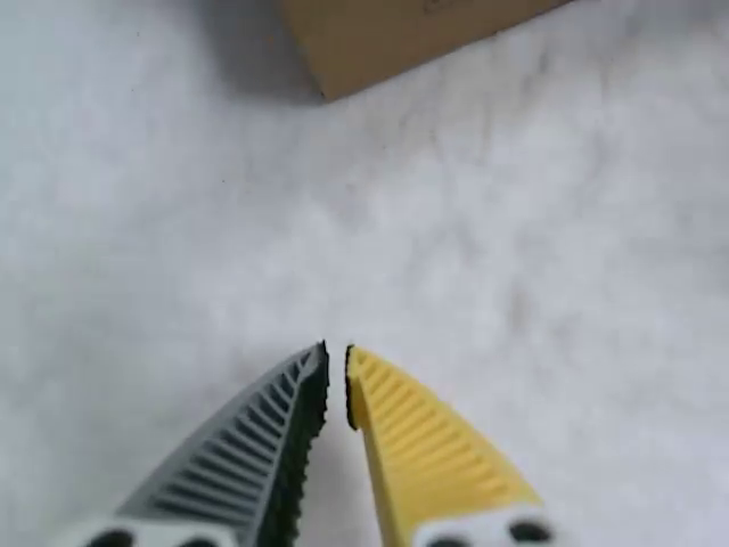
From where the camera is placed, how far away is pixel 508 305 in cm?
15.0

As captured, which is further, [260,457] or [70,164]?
[70,164]

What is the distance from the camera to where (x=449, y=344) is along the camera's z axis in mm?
150

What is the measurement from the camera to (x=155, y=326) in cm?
17.1

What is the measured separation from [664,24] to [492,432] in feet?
0.45

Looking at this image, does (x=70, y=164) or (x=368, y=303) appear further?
(x=70, y=164)

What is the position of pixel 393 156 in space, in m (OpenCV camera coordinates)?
(0.009, -0.039, 0.169)

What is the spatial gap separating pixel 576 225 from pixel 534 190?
1.6cm

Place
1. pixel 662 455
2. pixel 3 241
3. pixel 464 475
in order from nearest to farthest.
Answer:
pixel 464 475 → pixel 662 455 → pixel 3 241

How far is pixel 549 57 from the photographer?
0.17 meters

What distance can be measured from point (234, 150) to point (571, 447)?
0.467ft

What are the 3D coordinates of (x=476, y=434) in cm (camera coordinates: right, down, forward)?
(2.1, 3.1, 10.0)

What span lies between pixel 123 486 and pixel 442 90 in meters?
0.16

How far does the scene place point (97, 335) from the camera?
0.17 metres

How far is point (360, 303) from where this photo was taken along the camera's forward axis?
159 millimetres

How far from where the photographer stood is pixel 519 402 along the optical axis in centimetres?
14.3

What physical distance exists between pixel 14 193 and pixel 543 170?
0.19 meters

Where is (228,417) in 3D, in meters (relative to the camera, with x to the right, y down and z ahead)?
(-0.028, 0.028, 0.103)

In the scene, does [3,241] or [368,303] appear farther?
[3,241]

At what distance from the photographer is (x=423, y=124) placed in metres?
0.17

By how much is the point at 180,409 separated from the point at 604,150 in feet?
0.50

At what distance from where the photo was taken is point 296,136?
178 mm

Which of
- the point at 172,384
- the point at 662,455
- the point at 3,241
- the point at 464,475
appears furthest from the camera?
the point at 3,241
